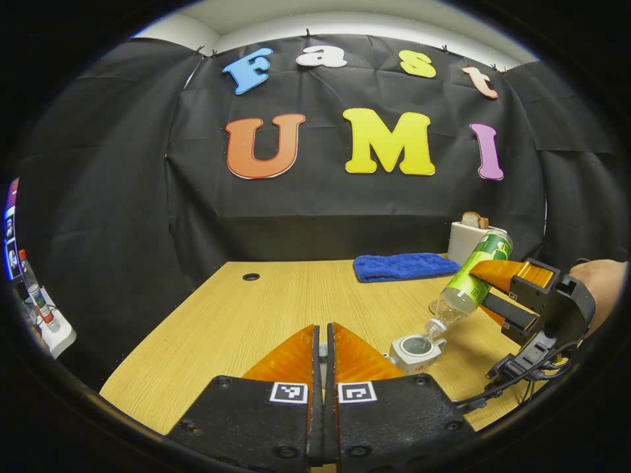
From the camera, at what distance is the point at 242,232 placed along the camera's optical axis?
705 mm

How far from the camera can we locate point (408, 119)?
60.7 cm

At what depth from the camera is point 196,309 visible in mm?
380

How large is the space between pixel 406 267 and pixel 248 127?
769mm

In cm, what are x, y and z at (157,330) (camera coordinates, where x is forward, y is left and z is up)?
(27.9, 30.5, -20.1)

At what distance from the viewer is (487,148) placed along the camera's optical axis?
573 millimetres

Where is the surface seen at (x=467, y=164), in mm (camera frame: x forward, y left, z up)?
(613, -585, 321)

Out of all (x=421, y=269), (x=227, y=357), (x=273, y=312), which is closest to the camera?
(x=227, y=357)

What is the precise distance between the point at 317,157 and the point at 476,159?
2.089 feet

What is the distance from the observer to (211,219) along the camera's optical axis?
0.699 meters

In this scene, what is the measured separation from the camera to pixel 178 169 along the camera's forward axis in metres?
0.629

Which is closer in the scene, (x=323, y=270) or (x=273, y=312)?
(x=273, y=312)

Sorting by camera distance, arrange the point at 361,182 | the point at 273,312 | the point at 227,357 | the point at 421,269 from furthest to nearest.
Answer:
the point at 361,182, the point at 421,269, the point at 273,312, the point at 227,357

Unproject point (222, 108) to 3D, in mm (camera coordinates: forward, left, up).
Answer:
(642, 381, 594)

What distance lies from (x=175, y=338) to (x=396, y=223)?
715 mm

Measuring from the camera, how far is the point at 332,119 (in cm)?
64.4

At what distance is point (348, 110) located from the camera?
2.047 ft

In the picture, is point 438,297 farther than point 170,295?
No

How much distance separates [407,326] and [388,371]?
12.23 inches

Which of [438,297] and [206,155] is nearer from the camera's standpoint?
[438,297]

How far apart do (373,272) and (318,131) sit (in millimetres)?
562

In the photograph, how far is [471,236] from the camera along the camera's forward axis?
0.518 metres

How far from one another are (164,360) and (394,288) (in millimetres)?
527
